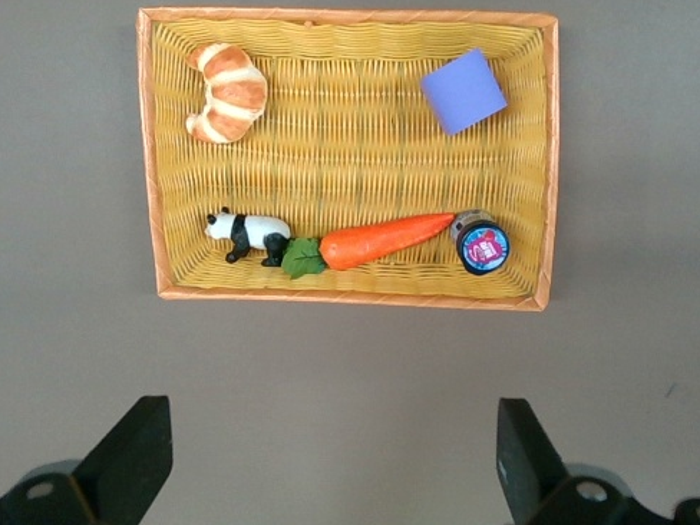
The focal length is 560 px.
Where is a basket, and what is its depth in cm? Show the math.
Position in the image: (346, 149)
Edge pixels: (146, 154), (557, 161)
Size in the image = sqrt((557 - 146)^2 + (161 - 154)^2) = 411 px
Physical size ≈ 39.8 cm
Depth = focal length * physical size / size in the image = 560 * 39.8 / 411 = 54.2 cm
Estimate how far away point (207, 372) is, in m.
0.64
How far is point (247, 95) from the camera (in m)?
0.54
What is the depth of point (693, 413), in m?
0.63
